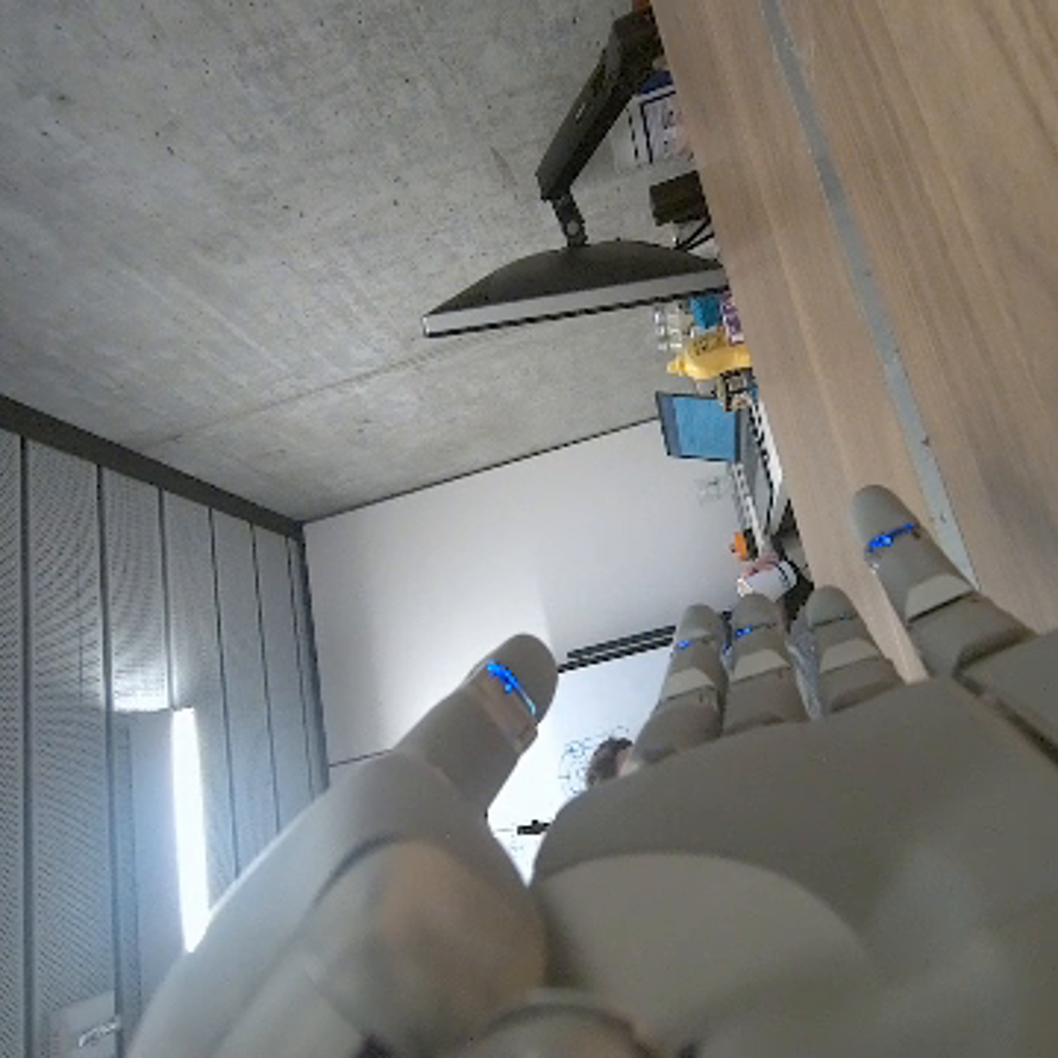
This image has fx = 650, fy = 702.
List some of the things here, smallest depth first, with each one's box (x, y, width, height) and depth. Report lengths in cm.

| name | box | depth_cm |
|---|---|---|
| black monitor arm | [535, 9, 129, 238] | 73.6 |
| black computer monitor | [423, 241, 306, 97] | 83.2 |
| yellow object | [667, 332, 85, 50] | 131.2 |
| black computer monitor | [655, 394, 86, 67] | 169.0 |
| whiteboard | [488, 647, 182, 232] | 198.1 |

